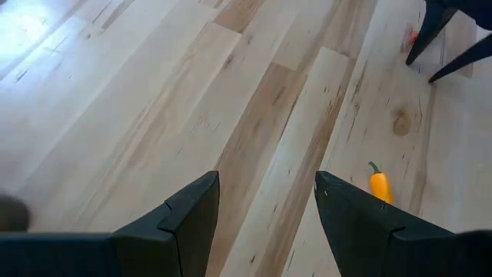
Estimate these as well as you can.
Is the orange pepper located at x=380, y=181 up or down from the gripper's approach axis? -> Down.
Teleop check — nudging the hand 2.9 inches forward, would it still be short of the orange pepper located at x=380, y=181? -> Yes.
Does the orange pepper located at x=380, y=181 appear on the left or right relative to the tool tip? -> right
